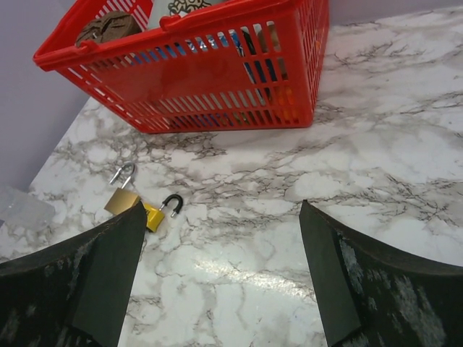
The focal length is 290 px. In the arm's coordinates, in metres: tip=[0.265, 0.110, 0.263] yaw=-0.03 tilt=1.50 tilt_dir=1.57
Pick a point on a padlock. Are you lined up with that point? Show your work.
Padlock: at (155, 215)
Spot straight below the gripper: (309, 303)
Error right in the picture ≈ -0.226 m
Error up in the picture ≈ 0.154 m
Picture right, in the arm's axes = (cos(yaw), sin(yaw)) = (cos(-0.03), sin(-0.03)) = (1.000, -0.030)
Picture up, in the arm's axes = (-sin(yaw), cos(yaw)) = (0.030, 1.000)
Move = error right * picture right + error up * picture up = -0.226 * (1.000, -0.030) + 0.154 * (0.030, 1.000) = (-0.221, 0.161) m
New position = tip + move = (0.265, 0.110) + (-0.221, 0.161) = (0.044, 0.271) m
Length of the move = sqrt((-0.221)^2 + 0.161^2) = 0.273 m
Lined up (within 0.02 m)? 0.273 >= 0.02, so no
